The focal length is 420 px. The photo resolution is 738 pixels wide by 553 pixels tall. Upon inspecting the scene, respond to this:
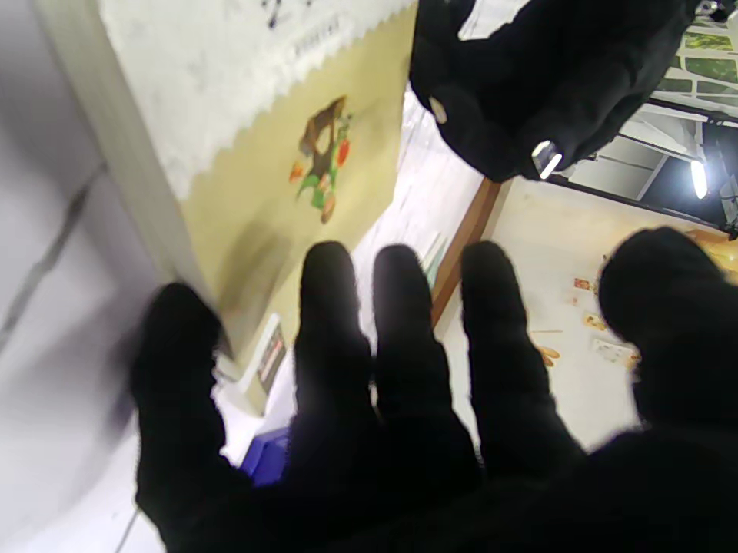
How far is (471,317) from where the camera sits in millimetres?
125

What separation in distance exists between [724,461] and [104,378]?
0.410ft

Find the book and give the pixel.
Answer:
[246,153]

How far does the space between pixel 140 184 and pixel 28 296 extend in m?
0.03

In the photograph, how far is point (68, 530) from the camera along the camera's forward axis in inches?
4.52

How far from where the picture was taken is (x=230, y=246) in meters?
0.12

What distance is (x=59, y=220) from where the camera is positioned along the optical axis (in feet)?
0.27

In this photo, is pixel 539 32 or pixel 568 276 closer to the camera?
pixel 539 32

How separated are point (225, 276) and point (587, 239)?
0.80 metres

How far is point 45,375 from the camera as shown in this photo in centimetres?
9.1

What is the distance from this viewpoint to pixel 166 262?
0.11 metres

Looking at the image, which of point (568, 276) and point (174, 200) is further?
point (568, 276)

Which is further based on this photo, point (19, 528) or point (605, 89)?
point (605, 89)

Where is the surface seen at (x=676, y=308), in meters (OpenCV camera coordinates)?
(0.047, 0.005, 0.064)

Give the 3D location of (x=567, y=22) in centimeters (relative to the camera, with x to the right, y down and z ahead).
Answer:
(9.6, -12.3, 20.1)

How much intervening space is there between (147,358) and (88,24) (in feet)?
0.24

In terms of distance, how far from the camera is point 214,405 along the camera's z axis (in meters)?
0.10

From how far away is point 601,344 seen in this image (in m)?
0.67
